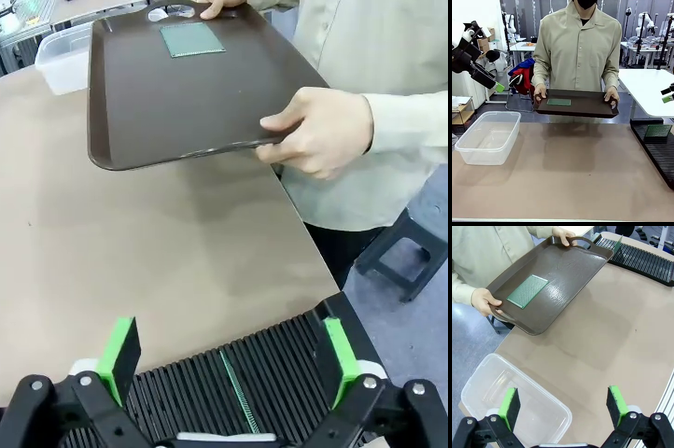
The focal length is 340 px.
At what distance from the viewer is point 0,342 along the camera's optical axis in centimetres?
37.0

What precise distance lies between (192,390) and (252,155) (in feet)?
1.278

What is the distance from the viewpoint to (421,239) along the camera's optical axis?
110.0 cm

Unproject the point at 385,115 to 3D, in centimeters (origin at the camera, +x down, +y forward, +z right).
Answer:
(-10.7, 28.9, 15.7)

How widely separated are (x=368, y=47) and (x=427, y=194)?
3.290 feet

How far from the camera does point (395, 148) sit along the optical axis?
1.021 ft

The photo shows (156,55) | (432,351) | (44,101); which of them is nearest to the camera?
(156,55)

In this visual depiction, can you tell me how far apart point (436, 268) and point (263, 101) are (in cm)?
113.3

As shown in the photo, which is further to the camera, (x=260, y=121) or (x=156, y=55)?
(x=156, y=55)

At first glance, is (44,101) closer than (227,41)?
No

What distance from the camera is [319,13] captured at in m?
0.410

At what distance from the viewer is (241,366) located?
13.83 inches

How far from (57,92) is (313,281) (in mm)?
678

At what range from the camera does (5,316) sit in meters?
0.393

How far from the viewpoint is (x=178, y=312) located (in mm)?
407

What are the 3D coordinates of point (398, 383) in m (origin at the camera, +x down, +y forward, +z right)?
(0.648, 1.125, 0.714)

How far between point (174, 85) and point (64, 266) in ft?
0.962

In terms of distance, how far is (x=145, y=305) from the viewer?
411 millimetres

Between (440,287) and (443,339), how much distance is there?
10.26 inches

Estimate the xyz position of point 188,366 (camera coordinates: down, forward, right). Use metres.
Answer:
(0.159, 0.350, -0.039)

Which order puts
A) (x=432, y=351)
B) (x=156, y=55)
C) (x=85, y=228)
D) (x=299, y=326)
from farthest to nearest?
(x=432, y=351) > (x=85, y=228) > (x=156, y=55) > (x=299, y=326)

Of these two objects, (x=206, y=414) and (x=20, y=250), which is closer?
(x=206, y=414)

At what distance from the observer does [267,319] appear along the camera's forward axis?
402mm
